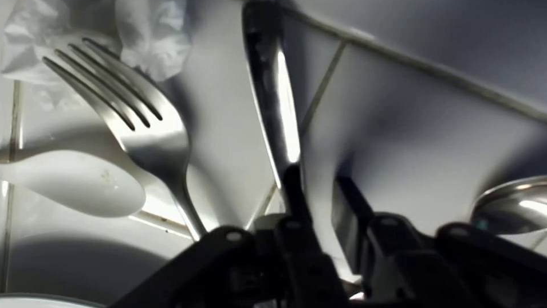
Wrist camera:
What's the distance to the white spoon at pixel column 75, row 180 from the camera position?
173 millimeters.

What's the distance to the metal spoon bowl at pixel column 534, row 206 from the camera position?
154 millimeters.

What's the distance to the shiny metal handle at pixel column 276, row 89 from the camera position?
142 millimeters.

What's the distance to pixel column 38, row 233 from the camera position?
199 millimeters.

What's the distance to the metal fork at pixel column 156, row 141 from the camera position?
154 millimeters.

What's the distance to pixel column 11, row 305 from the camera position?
195 millimeters.

